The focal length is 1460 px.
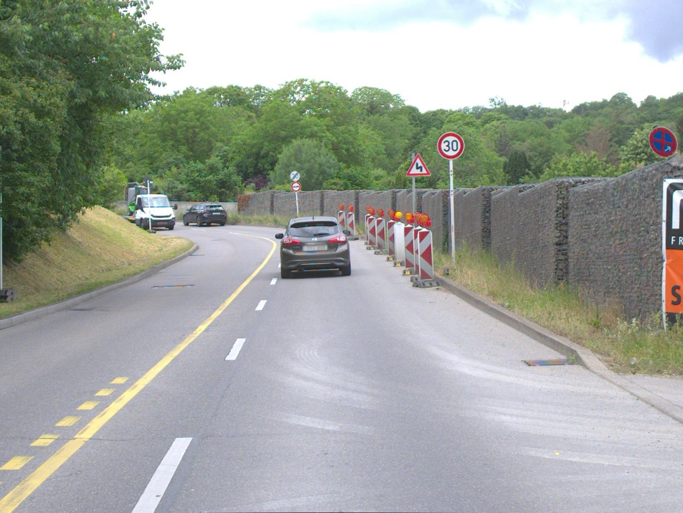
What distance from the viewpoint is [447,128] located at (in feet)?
105

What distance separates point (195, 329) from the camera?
21513 millimetres

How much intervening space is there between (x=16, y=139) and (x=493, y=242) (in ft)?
37.2

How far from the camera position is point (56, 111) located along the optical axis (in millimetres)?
26917

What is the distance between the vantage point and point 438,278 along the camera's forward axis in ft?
101

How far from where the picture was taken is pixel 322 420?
453 inches

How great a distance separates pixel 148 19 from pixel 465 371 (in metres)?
17.2

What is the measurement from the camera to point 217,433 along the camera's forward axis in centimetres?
1088

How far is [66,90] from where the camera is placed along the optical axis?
88.8 feet

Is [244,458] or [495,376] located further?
[495,376]

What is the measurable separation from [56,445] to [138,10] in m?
22.0

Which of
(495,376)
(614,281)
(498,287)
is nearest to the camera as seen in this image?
(495,376)

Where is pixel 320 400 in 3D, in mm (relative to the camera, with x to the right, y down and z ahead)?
(-181, 1247, 12749)

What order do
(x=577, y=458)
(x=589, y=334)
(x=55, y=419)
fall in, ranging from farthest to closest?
(x=589, y=334) > (x=55, y=419) > (x=577, y=458)

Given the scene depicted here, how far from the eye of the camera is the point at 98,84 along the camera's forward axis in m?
30.1

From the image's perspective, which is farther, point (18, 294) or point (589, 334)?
point (18, 294)

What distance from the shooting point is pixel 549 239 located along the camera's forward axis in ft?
81.0

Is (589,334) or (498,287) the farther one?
(498,287)

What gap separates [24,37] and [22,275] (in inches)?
288

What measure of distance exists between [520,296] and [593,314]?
6.08 metres

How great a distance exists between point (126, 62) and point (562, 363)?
55.5ft

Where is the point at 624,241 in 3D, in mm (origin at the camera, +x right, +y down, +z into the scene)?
(3581, -190, 18558)

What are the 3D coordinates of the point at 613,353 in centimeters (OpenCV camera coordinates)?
(287, 101, 1546)
